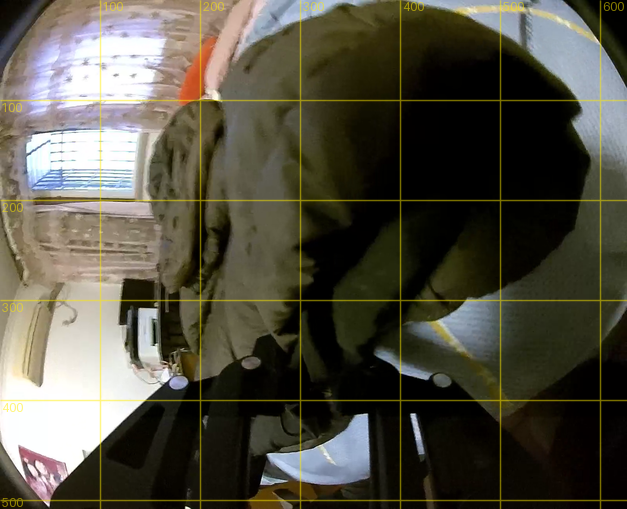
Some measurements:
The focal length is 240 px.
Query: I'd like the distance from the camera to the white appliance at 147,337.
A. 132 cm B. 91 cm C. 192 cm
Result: A
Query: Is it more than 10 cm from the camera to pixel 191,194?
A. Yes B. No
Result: A
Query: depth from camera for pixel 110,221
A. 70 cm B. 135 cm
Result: B
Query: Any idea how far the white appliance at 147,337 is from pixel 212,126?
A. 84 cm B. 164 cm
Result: B
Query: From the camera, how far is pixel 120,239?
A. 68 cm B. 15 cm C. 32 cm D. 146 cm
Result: D
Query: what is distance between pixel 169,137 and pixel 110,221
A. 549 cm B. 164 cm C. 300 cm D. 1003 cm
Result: B
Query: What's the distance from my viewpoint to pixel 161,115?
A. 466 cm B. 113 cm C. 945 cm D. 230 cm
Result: B
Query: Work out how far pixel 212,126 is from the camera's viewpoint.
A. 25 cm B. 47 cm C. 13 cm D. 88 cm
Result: A
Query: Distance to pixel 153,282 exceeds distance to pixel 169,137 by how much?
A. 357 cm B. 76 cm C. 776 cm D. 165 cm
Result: D
